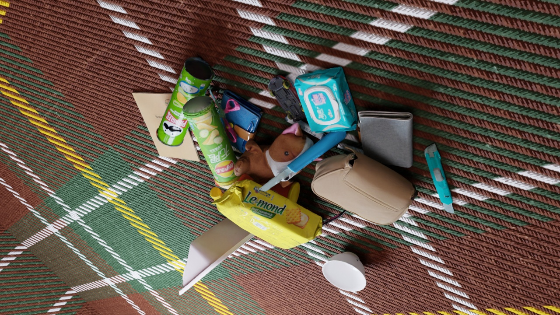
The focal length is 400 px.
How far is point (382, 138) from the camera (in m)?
0.77
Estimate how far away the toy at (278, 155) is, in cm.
89.5
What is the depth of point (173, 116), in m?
0.91
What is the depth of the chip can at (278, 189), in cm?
101.5
